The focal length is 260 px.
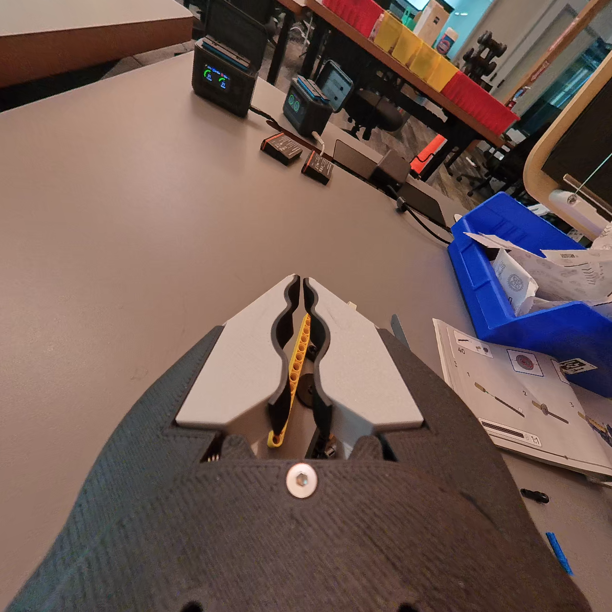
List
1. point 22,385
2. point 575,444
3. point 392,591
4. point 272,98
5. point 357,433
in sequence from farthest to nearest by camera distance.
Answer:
point 272,98 → point 575,444 → point 22,385 → point 357,433 → point 392,591

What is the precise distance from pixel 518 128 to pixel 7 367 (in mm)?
7051

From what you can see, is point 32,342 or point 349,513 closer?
point 349,513

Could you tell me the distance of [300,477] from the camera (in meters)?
0.052

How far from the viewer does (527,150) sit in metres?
3.149

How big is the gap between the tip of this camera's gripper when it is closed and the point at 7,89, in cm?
31.0

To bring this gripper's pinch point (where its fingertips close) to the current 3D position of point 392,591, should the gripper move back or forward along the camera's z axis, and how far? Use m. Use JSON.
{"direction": "back", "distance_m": 0.115}

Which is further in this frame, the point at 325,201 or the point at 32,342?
the point at 325,201

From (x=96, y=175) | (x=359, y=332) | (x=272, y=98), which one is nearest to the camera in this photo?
(x=359, y=332)

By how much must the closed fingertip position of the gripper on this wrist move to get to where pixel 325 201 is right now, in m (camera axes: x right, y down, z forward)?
(0.026, -0.124, 0.189)

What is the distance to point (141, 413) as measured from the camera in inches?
2.60

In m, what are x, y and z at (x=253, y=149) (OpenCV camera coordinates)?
(-0.067, -0.202, 0.332)

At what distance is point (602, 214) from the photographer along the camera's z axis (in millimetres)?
361

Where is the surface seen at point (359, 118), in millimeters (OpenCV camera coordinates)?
(406, -1434, 1963)

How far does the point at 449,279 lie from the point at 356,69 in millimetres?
1487

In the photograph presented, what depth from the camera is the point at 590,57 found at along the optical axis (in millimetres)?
4592

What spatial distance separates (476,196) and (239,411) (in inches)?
184.14

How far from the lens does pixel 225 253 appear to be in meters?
0.219

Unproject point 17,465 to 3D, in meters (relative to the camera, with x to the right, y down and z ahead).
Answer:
(-0.121, 0.067, 0.107)

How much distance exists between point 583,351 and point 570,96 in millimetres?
7495

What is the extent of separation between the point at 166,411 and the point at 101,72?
416mm

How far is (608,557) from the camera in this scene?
22.0 centimetres

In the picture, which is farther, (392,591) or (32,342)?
(32,342)

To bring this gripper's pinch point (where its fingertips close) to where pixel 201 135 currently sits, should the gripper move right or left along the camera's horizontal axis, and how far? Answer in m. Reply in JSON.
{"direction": "left", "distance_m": 0.121}

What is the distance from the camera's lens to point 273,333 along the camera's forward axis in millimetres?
93

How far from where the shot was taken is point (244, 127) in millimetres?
352

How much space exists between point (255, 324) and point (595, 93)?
507 mm
